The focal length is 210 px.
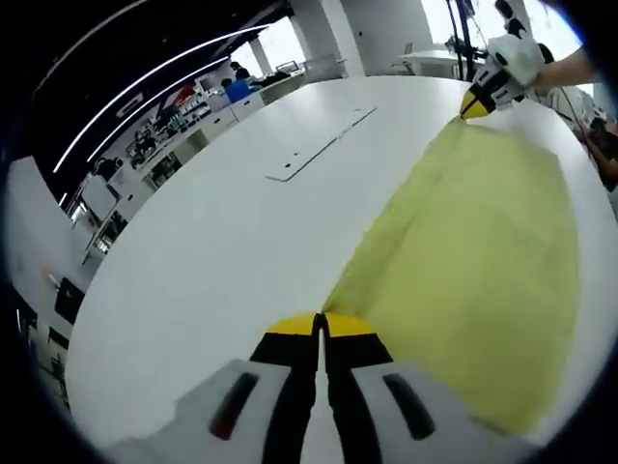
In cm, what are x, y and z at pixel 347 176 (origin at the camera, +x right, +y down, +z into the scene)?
(3.5, -6.2, 24.3)

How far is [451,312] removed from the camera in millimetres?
108

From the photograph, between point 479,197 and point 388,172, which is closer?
point 479,197

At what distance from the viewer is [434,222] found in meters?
0.159

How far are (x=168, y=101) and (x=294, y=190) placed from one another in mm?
7064

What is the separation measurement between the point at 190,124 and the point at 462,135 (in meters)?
5.910

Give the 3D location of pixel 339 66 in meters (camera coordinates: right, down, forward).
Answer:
(0.275, -2.103, 2.040)

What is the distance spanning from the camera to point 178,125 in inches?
148.14

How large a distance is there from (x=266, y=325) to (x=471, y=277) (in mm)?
165

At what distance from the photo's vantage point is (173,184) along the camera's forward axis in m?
0.518

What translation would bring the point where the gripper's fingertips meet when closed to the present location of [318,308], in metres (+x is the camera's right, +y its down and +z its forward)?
(0.002, 0.011, 0.022)

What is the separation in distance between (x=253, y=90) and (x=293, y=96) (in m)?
1.721

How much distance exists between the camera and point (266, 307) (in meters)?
0.159

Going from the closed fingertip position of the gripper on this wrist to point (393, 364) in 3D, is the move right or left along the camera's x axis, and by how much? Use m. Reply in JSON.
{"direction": "right", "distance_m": 0.032}

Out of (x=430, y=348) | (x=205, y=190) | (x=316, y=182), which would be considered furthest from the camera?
(x=205, y=190)

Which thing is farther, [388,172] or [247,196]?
[247,196]

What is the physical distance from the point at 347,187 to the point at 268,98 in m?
2.518

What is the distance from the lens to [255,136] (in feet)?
1.597

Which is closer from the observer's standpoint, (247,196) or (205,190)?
(247,196)

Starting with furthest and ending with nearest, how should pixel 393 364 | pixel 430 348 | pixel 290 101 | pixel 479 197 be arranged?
pixel 290 101
pixel 479 197
pixel 430 348
pixel 393 364

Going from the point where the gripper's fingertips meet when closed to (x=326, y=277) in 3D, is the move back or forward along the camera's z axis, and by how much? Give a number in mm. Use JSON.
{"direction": "forward", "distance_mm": 38}

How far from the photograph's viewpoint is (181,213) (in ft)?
1.132

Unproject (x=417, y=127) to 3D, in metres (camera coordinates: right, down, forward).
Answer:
(0.165, -0.166, 0.279)

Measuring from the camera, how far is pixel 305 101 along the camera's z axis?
0.603 m

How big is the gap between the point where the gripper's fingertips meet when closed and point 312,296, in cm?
3.1

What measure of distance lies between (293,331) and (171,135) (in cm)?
592.0

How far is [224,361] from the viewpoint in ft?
0.438
